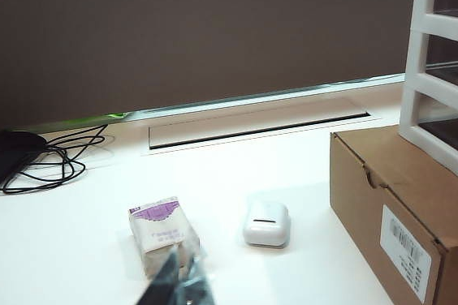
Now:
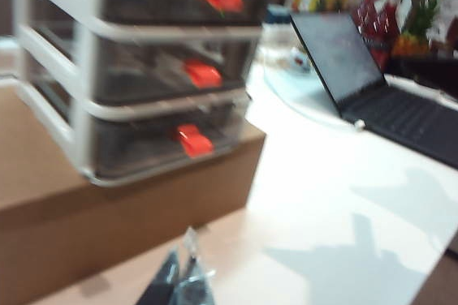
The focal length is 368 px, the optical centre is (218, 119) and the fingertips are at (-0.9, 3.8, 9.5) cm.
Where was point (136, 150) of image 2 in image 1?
out of view
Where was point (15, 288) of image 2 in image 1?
out of view
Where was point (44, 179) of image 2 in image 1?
out of view
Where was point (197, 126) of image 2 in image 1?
out of view
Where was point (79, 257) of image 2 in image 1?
out of view
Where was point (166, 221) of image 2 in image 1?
out of view
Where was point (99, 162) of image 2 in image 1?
out of view
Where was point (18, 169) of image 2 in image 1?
[450, 209]
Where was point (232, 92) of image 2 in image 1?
out of view
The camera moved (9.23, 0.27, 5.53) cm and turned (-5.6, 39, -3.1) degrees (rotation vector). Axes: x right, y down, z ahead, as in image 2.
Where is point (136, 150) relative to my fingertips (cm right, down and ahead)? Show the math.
Same point in image 1: out of view, so can't triangulate
Depth ≈ 24.7 cm
Right of the camera = (x - centre x) × depth / focal length = (136 - 218) × 24.7 / 368 = -5.5 cm
Down from the camera = (y - centre y) × depth / focal length = (150 - 119) × 24.7 / 368 = 2.1 cm
Offset = (right, down, depth) - fingertips = (-5.5, 2.1, 24.7) - (-0.9, 3.8, 9.5) = (-4.6, -1.7, 15.2) cm
Would the fingertips close on that exact spot? no
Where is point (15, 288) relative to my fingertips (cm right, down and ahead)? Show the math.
Same point in image 1: out of view, so can't triangulate
Depth ≈ 23.5 cm
Right of the camera = (x - centre x) × depth / focal length = (15 - 218) × 23.5 / 368 = -13.0 cm
Down from the camera = (y - centre y) × depth / focal length = (288 - 119) × 23.5 / 368 = 10.8 cm
Offset = (right, down, depth) - fingertips = (-13.0, 10.8, 23.5) - (-0.9, 3.8, 9.5) = (-12.1, 7.0, 14.0) cm
Would the fingertips close on that exact spot? no
